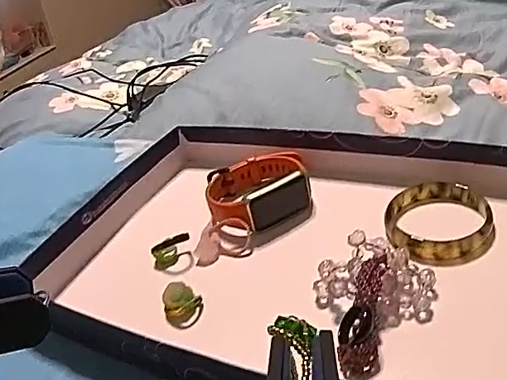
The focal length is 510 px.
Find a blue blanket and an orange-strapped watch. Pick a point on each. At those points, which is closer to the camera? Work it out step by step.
Blue blanket: at (502, 25), depth: about 87.9 cm
Orange-strapped watch: at (258, 193), depth: about 29.5 cm
Comparison: 29.5 < 87.9
Closer to the camera: orange-strapped watch
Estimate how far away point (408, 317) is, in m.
0.234
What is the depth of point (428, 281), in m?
0.238
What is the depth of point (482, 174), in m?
0.295
